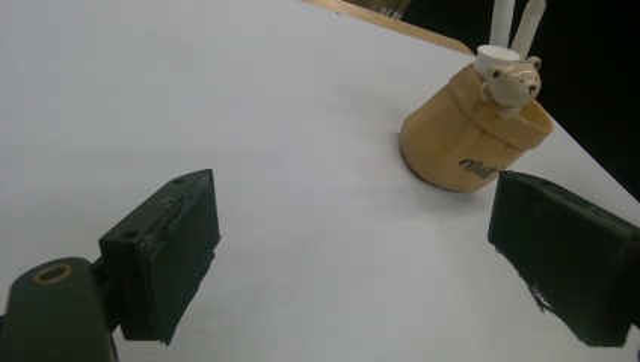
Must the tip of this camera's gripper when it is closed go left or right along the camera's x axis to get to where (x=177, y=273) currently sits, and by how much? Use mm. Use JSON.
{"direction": "left", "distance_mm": 42}

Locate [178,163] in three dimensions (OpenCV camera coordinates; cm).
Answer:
(-7.0, -0.8, 16.4)

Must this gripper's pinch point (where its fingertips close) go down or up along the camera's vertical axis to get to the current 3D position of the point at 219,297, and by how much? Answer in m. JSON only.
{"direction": "down", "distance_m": 0.042}

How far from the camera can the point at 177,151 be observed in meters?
0.168

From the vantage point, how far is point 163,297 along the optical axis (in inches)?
2.63

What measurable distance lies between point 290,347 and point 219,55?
0.199 m

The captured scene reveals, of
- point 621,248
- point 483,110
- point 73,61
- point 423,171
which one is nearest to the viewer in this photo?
point 621,248

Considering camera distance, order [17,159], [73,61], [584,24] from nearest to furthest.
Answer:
[17,159]
[73,61]
[584,24]

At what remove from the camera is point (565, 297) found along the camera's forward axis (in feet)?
0.239

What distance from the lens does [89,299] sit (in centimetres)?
5.2

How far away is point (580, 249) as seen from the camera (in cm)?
7.0

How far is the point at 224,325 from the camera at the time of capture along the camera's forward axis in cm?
12.7

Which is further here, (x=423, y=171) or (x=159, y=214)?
(x=423, y=171)

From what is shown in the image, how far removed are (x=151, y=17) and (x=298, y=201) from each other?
17.1cm

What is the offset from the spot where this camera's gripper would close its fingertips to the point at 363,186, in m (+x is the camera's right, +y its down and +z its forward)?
(0.019, -0.003, 0.105)

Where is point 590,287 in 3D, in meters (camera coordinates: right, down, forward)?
(0.057, 0.022, 0.067)

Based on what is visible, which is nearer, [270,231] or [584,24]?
[270,231]

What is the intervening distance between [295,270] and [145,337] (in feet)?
0.309

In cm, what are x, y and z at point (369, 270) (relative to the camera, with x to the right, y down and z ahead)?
(2.7, 4.9, 17.6)

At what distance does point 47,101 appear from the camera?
0.152 m

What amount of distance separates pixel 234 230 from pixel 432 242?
0.131 metres

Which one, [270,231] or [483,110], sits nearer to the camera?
[270,231]

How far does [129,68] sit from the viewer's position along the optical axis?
0.188 metres

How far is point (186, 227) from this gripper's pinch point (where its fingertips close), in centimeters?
5.5

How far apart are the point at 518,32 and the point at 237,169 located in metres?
0.211

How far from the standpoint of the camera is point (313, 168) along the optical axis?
207 millimetres

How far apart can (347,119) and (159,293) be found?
0.215 metres
